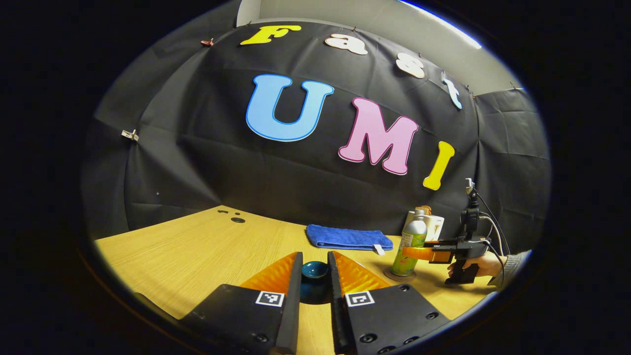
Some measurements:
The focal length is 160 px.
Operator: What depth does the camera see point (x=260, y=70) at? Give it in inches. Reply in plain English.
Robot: Measured from the camera, point (x=260, y=70) is 19.6 in away.
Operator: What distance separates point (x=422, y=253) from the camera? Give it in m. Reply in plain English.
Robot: Point (x=422, y=253) lies at roughly 0.246 m from the camera.
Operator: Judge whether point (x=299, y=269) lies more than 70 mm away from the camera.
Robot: Yes.
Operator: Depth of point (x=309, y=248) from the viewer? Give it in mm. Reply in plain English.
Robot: Relative to the camera, point (x=309, y=248) sits at a depth of 430 mm.
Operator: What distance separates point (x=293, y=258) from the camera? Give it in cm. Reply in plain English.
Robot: Point (x=293, y=258) lies at roughly 12.1 cm from the camera.
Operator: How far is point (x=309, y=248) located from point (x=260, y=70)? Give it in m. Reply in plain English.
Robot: The 3D distance between point (x=309, y=248) and point (x=260, y=70) comes to 0.812 m.
